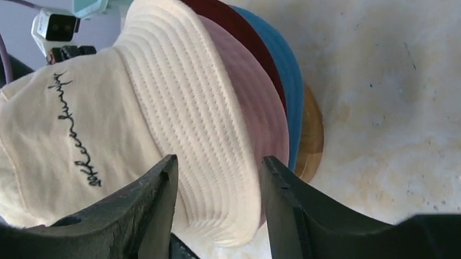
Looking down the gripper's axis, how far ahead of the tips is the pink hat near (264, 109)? 7 centimeters.
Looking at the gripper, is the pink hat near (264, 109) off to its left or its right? Right.
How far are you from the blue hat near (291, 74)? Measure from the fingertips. 13 centimeters.
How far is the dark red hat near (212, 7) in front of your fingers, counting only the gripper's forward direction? 15 centimeters.
